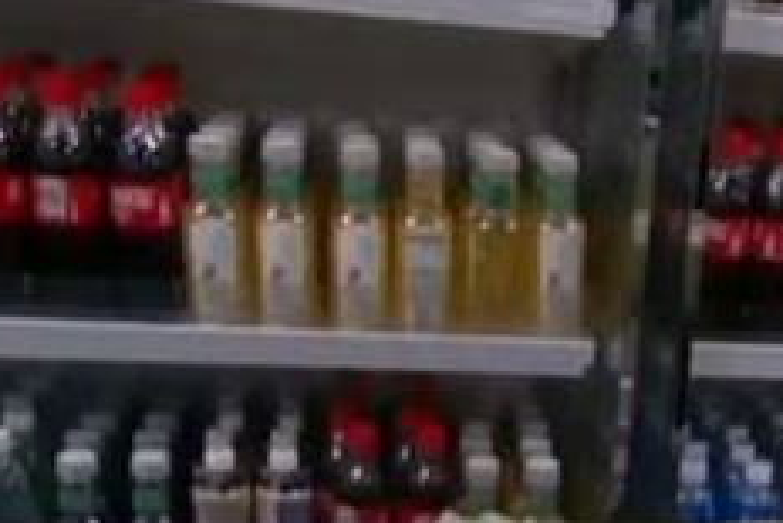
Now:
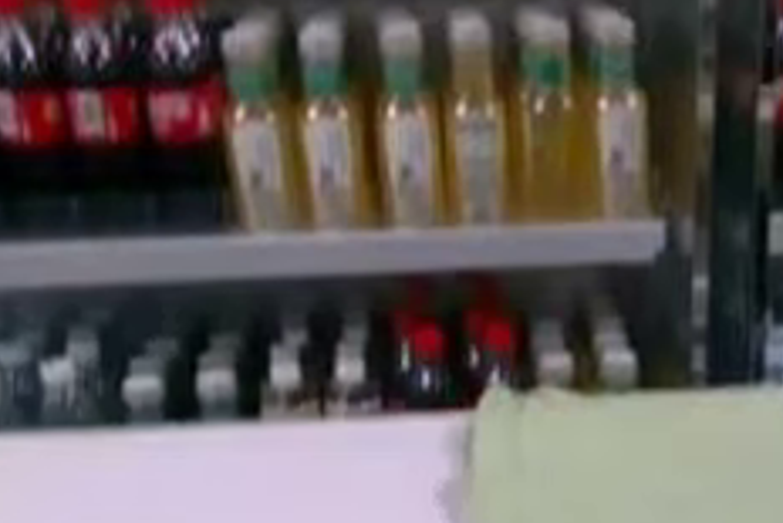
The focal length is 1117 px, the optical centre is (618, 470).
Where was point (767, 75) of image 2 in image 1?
[698, 215]
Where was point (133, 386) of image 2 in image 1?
[67, 459]
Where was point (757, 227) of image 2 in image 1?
[680, 352]
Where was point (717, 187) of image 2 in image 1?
[646, 310]
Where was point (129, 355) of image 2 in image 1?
[65, 429]
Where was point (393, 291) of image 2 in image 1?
[328, 382]
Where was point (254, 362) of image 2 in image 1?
[189, 444]
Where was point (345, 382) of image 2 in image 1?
[278, 470]
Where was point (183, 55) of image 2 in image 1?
[150, 150]
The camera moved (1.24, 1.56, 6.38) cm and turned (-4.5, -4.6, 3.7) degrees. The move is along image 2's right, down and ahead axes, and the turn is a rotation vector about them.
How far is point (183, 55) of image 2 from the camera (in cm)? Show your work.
Match in image 1: (150, 150)
Lens distortion: small
With the camera's turn undone = (150, 150) rotated by (4.5, 4.6, -3.7) degrees = (220, 92)
Parallax in x = 220 - 183 = 37 px
Pixels from centre = 220 - 618 = -398 px
Depth = (focal length * move right - pixels from centre * move ahead) / parallax = (1117 * 1.24 - (-398) * 6.38) / 37 = (1385.08 - (-2539.24)) / 37 = 3924.32 / 37 = 106.1 cm
